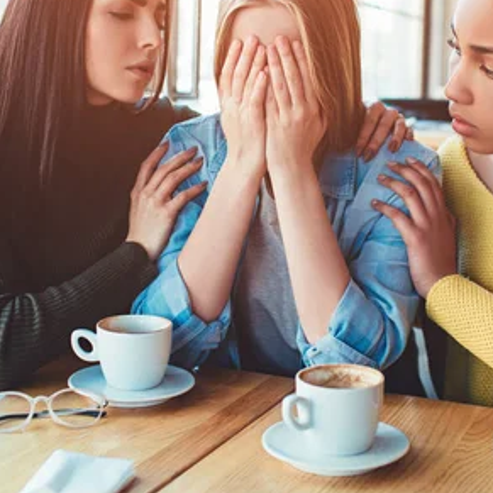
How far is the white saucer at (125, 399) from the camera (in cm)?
100.0
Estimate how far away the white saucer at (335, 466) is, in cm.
83.0
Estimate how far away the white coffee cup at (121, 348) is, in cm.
98.1
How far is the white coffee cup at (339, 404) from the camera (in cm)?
82.0
